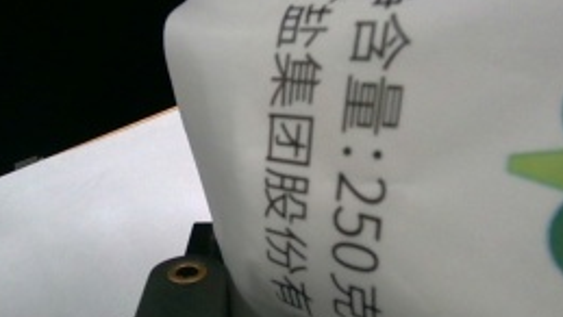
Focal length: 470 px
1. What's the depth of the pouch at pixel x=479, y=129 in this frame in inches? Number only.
2.2
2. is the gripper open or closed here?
can't tell from this view
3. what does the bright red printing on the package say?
The printed text isn't red, it's dark grey or black Chinese characters that include "250克".
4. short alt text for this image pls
Close-up of a white package with Chinese text
